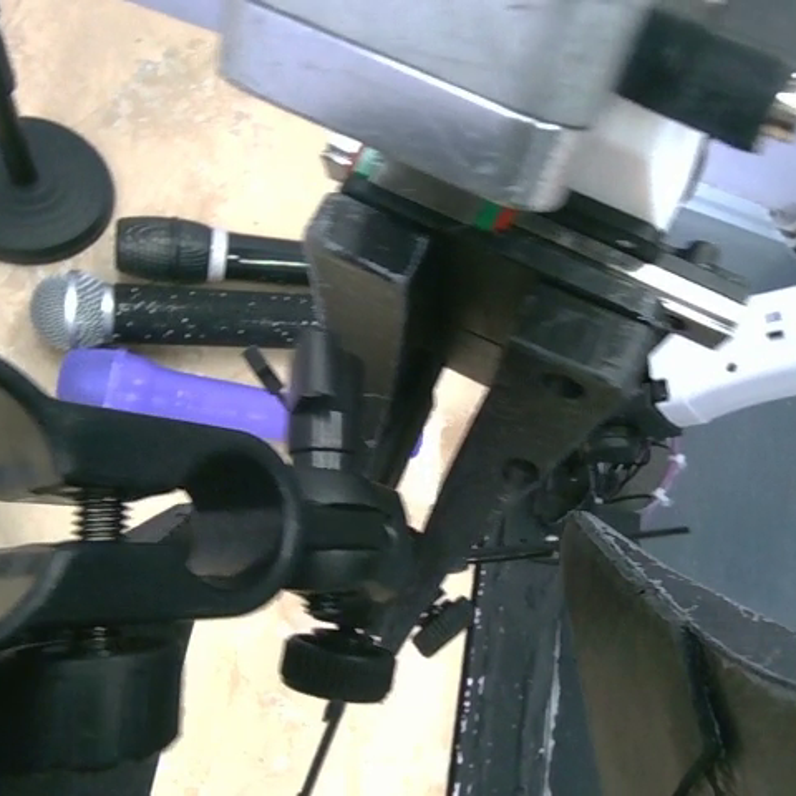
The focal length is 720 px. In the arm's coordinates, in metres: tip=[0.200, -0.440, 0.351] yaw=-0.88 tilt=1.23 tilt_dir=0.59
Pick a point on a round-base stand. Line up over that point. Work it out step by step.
Round-base stand: at (30, 223)
Going straight down, the gripper lands at: (258, 630)
Error right in the picture ≈ -0.172 m
Error up in the picture ≈ 0.250 m
Picture right, in the arm's axes = (cos(yaw), sin(yaw)) = (cos(-0.88), sin(-0.88)) = (0.637, -0.771)
Picture up, in the arm's axes = (-sin(yaw), cos(yaw)) = (0.771, 0.637)
Move = error right × picture right + error up × picture up = -0.172 × (0.637, -0.771) + 0.250 × (0.771, 0.637) = (0.083, 0.292) m
New position = tip + move = (0.200, -0.440) + (0.083, 0.292) = (0.283, -0.148) m
Length of the move = √(0.083² + 0.292²) = 0.304 m
Lined up before the move (within 0.02 m)? 0.304 ≥ 0.02, so no
